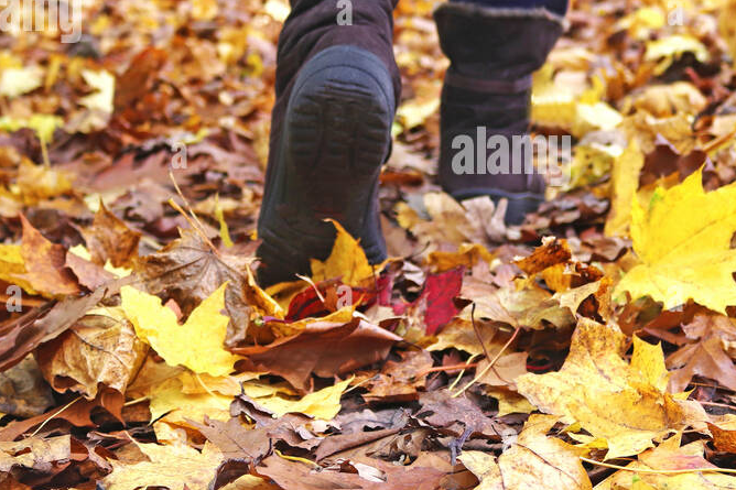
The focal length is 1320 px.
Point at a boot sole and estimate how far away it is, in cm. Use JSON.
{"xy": [326, 162], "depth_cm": 99.6}
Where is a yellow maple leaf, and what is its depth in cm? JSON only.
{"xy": [612, 391], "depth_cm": 83.6}
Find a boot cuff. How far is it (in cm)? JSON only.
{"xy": [496, 39], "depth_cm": 121.8}
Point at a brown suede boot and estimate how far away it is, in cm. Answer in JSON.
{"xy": [333, 87], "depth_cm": 96.9}
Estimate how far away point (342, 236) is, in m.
1.008
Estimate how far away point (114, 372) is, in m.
0.886
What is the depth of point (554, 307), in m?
0.948
